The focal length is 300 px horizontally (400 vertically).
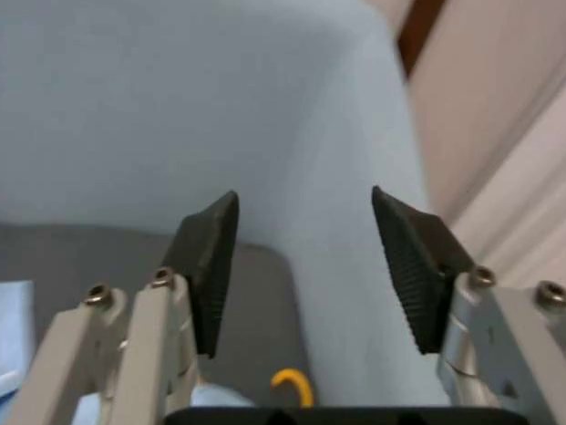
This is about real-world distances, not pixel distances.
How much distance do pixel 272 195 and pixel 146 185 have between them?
218mm

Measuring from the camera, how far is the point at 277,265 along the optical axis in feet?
1.952

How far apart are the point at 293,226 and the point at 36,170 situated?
1.403 ft

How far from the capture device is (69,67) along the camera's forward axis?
383 millimetres

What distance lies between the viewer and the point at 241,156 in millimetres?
497

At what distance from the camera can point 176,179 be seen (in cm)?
50.2

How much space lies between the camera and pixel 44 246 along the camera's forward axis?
1.541ft

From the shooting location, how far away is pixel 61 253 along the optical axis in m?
0.470

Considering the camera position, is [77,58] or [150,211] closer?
[77,58]

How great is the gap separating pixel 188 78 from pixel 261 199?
0.204m

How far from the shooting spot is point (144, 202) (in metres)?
0.517

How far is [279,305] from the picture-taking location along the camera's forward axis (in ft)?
1.755

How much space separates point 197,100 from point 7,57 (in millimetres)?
230

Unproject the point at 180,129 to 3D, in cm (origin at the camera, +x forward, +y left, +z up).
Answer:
(45.5, 15.7, 9.5)

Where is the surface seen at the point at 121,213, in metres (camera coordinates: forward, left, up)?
(0.521, 0.286, -0.002)
